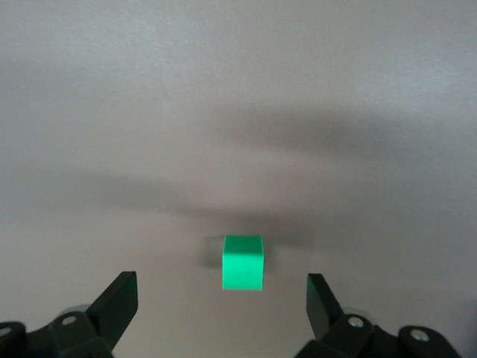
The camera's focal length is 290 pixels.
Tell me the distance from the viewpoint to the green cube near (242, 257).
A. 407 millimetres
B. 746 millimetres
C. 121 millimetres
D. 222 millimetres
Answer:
D
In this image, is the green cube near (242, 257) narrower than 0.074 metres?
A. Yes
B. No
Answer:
A
